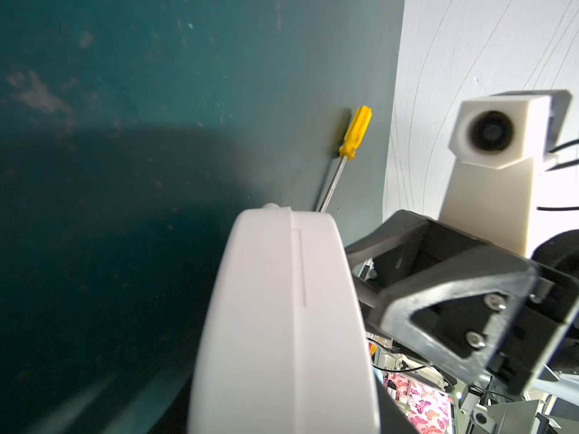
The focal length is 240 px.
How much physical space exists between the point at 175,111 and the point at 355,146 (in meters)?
0.193

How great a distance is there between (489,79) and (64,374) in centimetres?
68.4

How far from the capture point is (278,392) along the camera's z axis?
0.168 ft

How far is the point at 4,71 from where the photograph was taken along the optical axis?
46 mm

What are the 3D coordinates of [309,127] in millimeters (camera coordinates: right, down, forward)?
(14, -60, 172)

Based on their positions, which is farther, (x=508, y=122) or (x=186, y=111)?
(x=508, y=122)

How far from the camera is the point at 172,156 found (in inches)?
3.18

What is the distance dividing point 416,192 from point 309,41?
54.8 cm

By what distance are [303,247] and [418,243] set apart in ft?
0.424

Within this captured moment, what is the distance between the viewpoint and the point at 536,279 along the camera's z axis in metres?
0.119

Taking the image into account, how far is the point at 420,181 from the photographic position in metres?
0.595

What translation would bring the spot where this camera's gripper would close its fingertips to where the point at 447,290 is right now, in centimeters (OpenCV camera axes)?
(7.5, -1.6, 1.8)

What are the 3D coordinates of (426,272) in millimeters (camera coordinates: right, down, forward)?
(68, 26, 123)

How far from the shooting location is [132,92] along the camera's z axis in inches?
2.61

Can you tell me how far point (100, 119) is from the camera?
0.061 m

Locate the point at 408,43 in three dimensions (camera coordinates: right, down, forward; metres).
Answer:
(0.251, -0.345, 0.511)

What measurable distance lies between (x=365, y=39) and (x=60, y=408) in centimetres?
33.2

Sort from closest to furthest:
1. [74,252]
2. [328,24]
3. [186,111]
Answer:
[74,252], [186,111], [328,24]

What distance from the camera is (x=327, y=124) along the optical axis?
201mm

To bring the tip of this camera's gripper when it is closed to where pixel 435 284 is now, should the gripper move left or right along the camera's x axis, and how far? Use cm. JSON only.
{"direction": "right", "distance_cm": 6.9}

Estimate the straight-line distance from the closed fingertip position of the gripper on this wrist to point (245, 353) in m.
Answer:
0.046

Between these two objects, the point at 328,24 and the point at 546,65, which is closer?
the point at 328,24

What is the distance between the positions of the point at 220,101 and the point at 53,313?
0.081 meters

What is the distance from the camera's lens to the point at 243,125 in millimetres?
110

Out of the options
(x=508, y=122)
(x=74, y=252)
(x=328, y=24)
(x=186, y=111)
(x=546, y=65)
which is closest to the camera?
(x=74, y=252)

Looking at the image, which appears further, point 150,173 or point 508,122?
point 508,122

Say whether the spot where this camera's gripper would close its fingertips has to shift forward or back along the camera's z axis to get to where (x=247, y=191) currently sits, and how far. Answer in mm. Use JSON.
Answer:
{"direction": "forward", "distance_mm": 24}
